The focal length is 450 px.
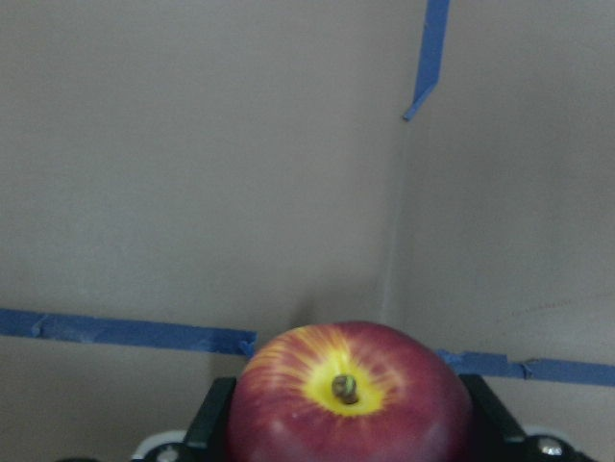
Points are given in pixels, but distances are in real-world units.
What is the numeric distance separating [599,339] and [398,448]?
0.132m

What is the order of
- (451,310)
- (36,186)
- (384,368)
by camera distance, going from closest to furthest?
(384,368) → (36,186) → (451,310)

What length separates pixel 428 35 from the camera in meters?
0.189

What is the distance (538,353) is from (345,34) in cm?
16.1

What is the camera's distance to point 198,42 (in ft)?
0.577

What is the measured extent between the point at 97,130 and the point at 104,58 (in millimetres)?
28

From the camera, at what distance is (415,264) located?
0.620 ft

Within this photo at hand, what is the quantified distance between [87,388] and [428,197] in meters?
0.156

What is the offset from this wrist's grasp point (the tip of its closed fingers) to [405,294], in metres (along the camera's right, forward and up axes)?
(0.028, 0.028, 0.032)

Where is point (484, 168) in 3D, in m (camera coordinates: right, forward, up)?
(0.076, 0.193, 0.028)

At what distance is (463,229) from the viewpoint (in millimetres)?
192

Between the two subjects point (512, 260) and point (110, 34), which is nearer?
point (110, 34)

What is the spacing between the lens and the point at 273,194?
0.180 metres

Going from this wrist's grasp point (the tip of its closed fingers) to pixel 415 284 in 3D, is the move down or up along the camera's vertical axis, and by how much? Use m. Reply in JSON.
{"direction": "up", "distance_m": 0.036}

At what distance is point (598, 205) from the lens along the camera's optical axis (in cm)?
20.1

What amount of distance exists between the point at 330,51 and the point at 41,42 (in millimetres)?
111

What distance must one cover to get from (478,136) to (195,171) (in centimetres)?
12.0

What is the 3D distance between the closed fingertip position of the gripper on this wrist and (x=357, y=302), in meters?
0.039

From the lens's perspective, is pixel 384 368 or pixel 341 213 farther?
pixel 341 213

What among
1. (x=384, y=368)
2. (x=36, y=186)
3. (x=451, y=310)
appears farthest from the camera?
(x=451, y=310)

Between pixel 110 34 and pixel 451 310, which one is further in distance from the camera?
pixel 451 310

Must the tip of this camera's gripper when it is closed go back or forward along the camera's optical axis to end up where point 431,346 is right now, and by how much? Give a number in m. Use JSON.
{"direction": "forward", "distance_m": 0.030}

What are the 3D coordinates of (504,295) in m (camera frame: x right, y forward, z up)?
(0.085, 0.195, -0.028)

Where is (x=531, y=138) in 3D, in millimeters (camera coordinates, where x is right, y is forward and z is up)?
(98, 196, 42)

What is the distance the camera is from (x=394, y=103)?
0.187 m

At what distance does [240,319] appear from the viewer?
0.586 feet

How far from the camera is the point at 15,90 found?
16.7 centimetres
